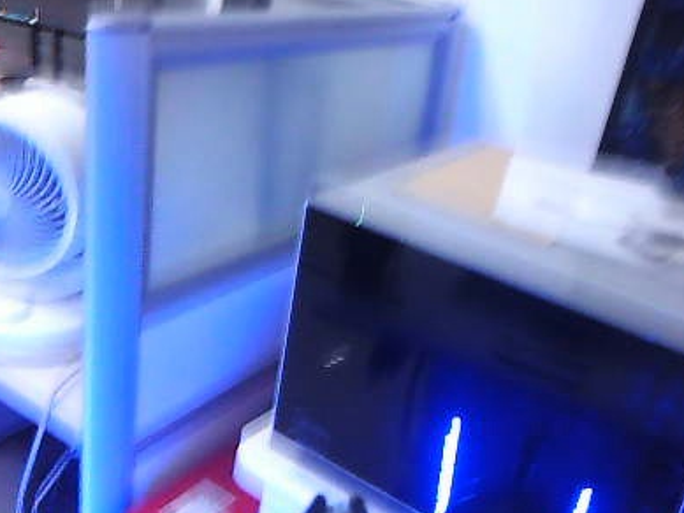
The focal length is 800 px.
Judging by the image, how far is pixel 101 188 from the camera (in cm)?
68.7

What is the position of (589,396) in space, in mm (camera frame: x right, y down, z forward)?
(169, 95, 542)

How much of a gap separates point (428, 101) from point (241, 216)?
0.409 metres

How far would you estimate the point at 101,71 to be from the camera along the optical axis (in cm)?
64.6

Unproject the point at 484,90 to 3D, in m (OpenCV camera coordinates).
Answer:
(0.219, -0.256, 1.204)

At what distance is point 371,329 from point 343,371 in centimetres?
5.1

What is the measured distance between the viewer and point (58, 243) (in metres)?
0.902

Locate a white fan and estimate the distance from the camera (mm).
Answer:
[6, 199], 935 mm

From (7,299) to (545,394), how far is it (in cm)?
67.9

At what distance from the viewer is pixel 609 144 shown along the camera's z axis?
0.957m

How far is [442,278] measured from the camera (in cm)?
58.0

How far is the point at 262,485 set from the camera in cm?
73.9

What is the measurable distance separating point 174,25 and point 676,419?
52.1 centimetres

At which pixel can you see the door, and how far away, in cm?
[507,443], 59.1 cm

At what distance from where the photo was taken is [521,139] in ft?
3.902

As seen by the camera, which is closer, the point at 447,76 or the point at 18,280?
the point at 18,280

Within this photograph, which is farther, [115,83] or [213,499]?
[213,499]

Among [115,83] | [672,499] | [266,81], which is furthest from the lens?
[266,81]

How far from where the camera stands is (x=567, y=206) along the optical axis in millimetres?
654
